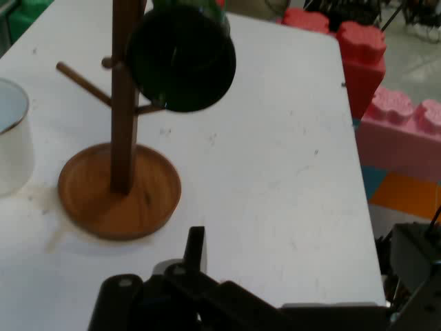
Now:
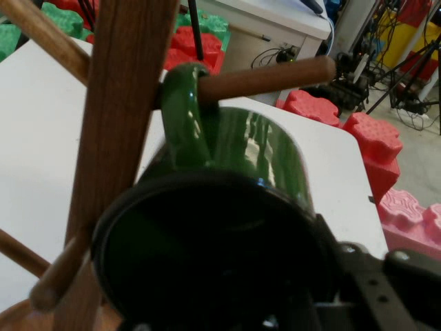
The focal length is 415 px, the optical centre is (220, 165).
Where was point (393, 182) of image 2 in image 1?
[380, 80]
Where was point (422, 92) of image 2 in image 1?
[437, 4]
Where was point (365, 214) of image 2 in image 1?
[336, 95]
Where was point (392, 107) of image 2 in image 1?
[407, 22]
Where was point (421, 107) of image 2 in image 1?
[437, 20]
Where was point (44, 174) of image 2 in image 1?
[91, 80]
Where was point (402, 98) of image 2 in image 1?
[416, 12]
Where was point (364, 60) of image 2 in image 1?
out of view
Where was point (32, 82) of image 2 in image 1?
[71, 19]
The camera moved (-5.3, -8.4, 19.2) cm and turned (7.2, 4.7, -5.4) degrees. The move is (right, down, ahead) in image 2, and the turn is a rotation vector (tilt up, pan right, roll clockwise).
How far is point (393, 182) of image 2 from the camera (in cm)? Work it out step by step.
Match in image 1: (380, 80)
Lens distortion: small
Corrected for the turn = (380, 80) rotated by (-7.2, -4.7, 5.4) degrees = (344, 148)
Shift in x = 344 - 393 = -49 px
Pixels from centre = 344 - 220 = 124 px
Depth = (focal length × move right - pixels from centre × move ahead) / shift = (415 × (-5.3) - 124 × 19.2) / (-49) = (-2199.5 - 2380.8) / (-49) = -4580.3 / (-49) = 93.5 cm
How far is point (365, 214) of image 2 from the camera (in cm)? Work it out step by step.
Match in image 1: (336, 95)
Lens distortion: small
Corrected for the turn = (336, 95) rotated by (-7.2, -4.7, 5.4) degrees = (302, 158)
Shift in x = 302 - 365 = -63 px
Pixels from centre = 302 - 220 = 82 px
Depth = (focal length × move right - pixels from centre × move ahead) / shift = (415 × (-5.3) - 82 × 19.2) / (-63) = (-2199.5 - 1574.4) / (-63) = -3773.9 / (-63) = 59.9 cm
